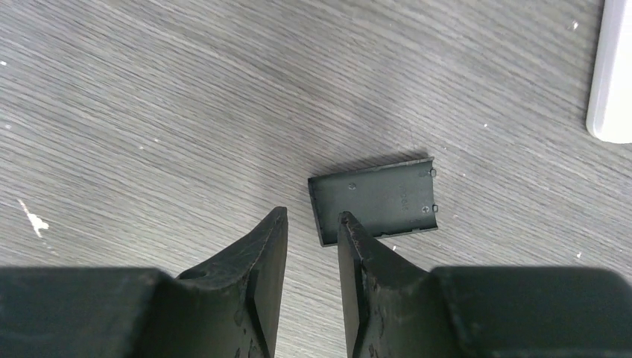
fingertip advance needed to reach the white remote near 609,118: 27 mm
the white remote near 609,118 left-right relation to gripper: right
